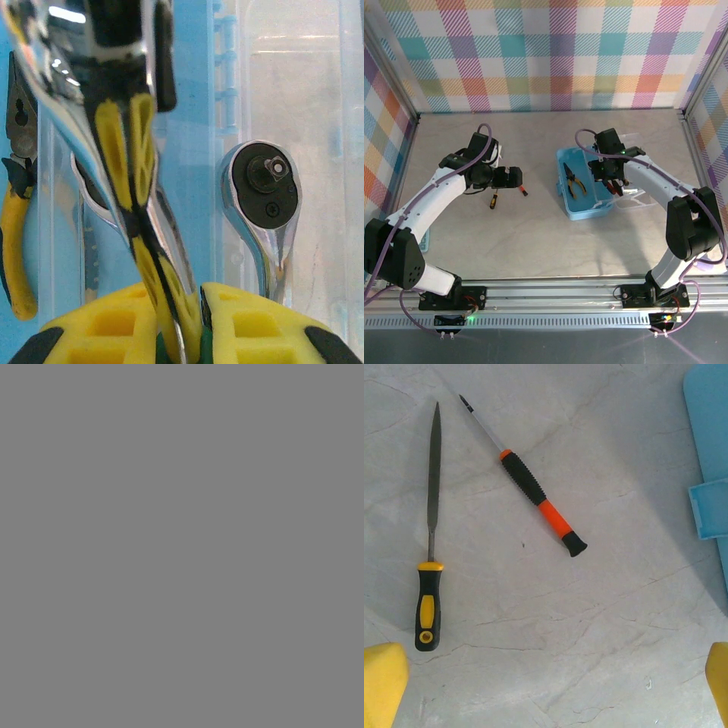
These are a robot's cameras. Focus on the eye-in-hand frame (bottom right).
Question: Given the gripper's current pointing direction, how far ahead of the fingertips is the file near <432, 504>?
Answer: 5.4 inches

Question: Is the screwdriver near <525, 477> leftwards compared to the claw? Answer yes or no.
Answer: Yes

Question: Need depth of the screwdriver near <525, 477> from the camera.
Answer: 8.7 inches

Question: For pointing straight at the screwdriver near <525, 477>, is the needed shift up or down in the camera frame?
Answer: Up

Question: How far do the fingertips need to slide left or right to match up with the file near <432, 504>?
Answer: Left 3.4 inches

